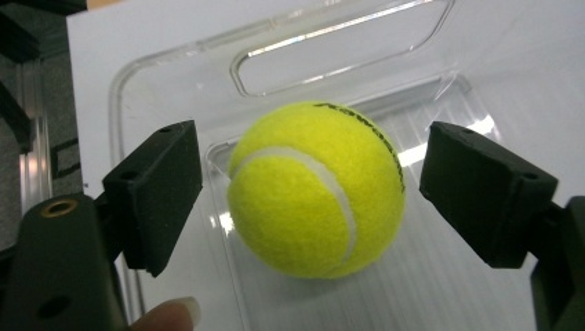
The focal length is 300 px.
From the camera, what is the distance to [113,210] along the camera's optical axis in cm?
7.0

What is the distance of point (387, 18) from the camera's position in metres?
0.175

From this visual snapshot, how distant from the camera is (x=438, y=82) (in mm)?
159

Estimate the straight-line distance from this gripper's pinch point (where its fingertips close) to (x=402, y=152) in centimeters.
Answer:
6.6

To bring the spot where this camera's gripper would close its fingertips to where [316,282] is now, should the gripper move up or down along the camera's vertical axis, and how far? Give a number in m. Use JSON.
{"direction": "down", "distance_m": 0.058}

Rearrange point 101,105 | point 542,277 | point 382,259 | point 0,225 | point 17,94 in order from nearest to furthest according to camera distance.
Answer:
point 542,277 → point 382,259 → point 101,105 → point 0,225 → point 17,94

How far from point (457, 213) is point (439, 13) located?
0.451 ft

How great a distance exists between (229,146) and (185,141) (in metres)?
0.071

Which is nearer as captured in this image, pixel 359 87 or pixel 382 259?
pixel 382 259

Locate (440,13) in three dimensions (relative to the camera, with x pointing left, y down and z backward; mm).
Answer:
(-86, -89, -172)

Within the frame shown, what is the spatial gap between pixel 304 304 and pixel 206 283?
4.6 centimetres

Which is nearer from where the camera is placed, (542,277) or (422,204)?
(542,277)

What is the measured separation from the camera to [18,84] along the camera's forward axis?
0.989 metres

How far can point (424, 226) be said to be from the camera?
13.9cm

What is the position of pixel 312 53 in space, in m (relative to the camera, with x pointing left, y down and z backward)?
(-0.012, -0.065, -0.173)

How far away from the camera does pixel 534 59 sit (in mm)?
159

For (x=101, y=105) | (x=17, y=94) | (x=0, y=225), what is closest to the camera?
(x=101, y=105)

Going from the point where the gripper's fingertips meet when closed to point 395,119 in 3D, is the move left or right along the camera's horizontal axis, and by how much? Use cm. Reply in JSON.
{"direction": "right", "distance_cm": 4.8}

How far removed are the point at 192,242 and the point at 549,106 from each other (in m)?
0.192

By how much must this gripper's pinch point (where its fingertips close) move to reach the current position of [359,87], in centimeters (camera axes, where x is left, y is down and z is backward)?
(-3.2, -3.8, -5.6)

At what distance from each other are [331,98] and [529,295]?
0.128 metres

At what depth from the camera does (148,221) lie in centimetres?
7.2

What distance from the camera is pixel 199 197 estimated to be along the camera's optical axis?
0.499 feet

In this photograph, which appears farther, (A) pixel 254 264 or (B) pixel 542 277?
(A) pixel 254 264

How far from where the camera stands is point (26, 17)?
3.582ft

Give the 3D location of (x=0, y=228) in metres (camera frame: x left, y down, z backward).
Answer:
(0.871, 0.186, -0.889)

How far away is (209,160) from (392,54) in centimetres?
11.7
